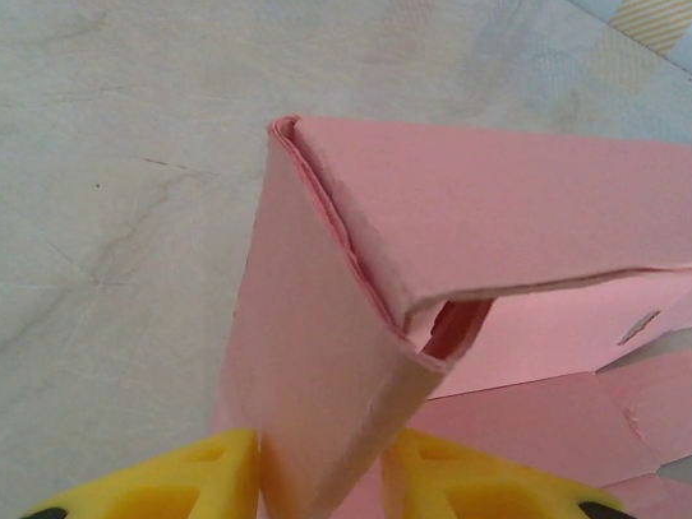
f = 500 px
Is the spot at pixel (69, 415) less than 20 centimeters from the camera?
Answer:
Yes
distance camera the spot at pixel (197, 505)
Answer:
6.3 centimeters
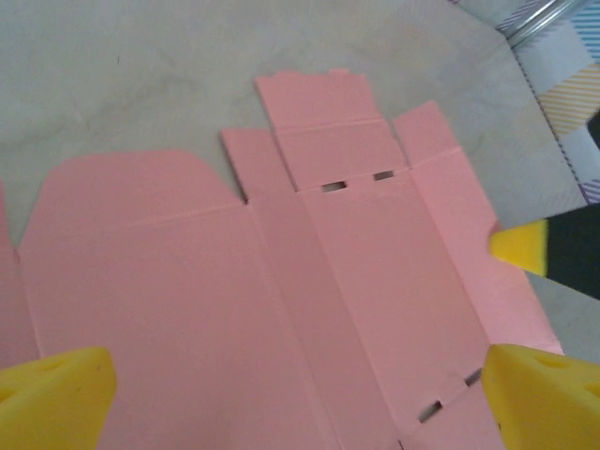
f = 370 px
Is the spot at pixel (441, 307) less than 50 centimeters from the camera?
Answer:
Yes
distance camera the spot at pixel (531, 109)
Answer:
55.2 centimeters
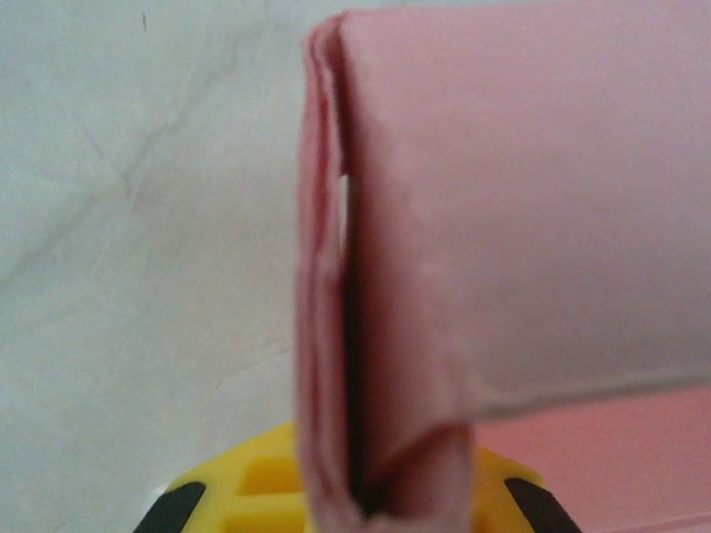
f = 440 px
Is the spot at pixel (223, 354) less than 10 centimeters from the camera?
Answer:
No
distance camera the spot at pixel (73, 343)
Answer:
13.0 centimeters
